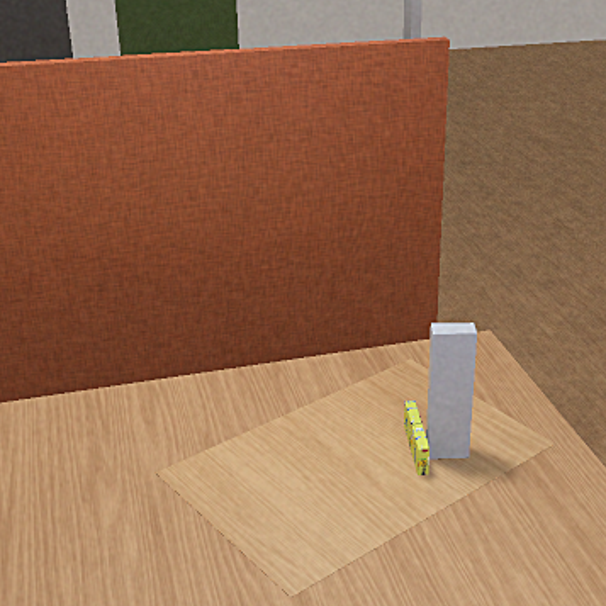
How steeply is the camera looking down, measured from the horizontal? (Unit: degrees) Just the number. 28
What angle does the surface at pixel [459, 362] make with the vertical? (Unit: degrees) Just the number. 0
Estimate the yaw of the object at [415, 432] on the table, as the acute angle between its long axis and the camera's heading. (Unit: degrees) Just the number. 3
